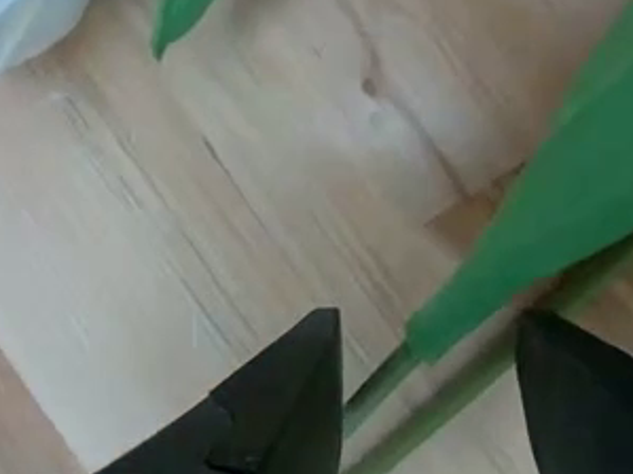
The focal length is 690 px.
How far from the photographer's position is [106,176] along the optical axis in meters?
0.132

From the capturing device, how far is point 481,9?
10.4 cm

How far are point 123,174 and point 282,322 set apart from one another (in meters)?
0.040

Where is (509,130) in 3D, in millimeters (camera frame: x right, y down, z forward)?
(31, -17, 107)

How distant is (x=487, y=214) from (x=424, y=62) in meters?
0.027

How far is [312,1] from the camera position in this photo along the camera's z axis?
11.2 centimetres

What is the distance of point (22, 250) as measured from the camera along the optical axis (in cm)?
14.2

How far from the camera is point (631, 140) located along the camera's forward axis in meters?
0.080

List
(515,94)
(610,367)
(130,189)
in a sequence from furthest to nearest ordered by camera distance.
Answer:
(130,189)
(515,94)
(610,367)

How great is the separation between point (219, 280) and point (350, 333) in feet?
0.087

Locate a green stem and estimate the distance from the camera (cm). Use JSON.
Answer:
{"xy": [426, 422], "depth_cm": 12.2}

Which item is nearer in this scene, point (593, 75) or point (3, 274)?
point (593, 75)

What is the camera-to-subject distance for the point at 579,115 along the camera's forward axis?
8.4 cm

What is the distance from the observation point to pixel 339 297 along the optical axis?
0.122m

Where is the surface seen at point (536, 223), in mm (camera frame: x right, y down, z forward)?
(29, -2, 88)

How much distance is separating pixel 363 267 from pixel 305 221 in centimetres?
1.3

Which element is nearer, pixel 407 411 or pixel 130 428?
pixel 407 411

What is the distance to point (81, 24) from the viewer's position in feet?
0.415
